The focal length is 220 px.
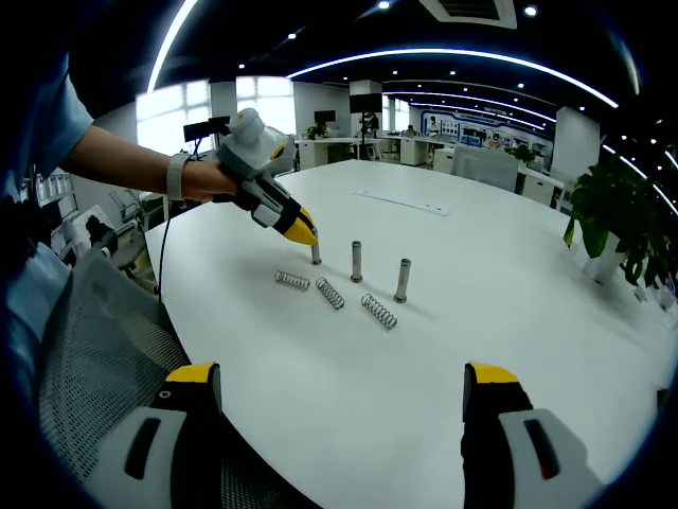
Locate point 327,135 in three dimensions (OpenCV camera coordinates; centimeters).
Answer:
(-31.5, -254.3, 396.4)

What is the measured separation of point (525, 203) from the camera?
2.246ft

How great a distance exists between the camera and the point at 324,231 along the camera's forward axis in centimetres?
45.3

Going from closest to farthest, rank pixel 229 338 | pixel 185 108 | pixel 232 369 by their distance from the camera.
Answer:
pixel 232 369 → pixel 229 338 → pixel 185 108

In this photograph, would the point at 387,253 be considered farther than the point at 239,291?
Yes

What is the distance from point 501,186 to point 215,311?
4.822 ft

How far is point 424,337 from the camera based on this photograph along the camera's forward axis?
0.228 metres

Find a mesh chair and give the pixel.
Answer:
(96, 362)

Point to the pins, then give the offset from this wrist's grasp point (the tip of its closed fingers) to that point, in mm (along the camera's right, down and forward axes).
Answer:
[357, 262], offset (15, -61, 173)

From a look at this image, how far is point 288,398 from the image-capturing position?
0.174m

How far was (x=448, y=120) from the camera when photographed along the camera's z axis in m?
5.609

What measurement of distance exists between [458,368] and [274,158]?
1.064 ft

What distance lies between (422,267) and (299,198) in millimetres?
448

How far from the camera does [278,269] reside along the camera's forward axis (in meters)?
0.345

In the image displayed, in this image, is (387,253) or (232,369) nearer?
(232,369)

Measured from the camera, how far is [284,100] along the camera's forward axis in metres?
4.199

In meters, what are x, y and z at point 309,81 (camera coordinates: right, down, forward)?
(-0.886, -4.756, 4.404)

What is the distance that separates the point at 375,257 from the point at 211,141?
474.8 cm

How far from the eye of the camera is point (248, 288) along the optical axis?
0.306 m
